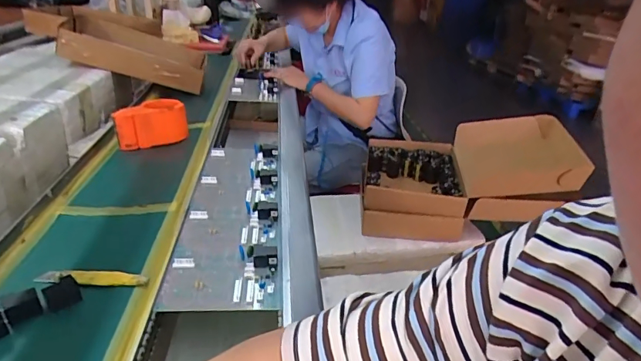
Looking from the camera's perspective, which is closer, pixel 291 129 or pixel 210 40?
pixel 291 129

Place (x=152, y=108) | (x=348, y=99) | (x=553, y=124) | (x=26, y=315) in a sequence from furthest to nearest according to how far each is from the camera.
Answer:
(x=348, y=99) > (x=553, y=124) > (x=152, y=108) > (x=26, y=315)

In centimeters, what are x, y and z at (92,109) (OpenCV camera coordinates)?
(-53.8, -16.6, 107.3)

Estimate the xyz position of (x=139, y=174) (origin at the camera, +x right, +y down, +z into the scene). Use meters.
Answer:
(-0.360, -0.011, 0.897)

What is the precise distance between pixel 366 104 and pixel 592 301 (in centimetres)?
115.5

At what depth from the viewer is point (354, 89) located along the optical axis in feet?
4.524

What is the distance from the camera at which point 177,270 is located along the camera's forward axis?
57.0 centimetres

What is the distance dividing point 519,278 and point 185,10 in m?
1.787

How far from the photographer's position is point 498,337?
0.233m

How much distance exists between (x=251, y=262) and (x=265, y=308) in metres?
0.076

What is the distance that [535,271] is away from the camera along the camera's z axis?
22.6 cm

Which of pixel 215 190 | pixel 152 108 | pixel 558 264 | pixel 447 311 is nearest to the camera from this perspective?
pixel 558 264

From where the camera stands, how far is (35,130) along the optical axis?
823mm

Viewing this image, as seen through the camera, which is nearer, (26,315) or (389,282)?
(26,315)

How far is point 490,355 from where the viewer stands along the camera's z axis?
0.236m

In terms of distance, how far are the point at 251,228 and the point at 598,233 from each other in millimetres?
504

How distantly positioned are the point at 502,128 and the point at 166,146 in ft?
2.901

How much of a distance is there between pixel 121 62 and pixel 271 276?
3.014ft

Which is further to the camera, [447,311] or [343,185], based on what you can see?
[343,185]

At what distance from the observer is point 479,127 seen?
1246mm

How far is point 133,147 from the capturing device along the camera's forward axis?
34.81 inches

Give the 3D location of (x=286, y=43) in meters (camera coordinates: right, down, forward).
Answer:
(-0.128, -0.519, 1.717)

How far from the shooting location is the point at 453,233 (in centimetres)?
106.9
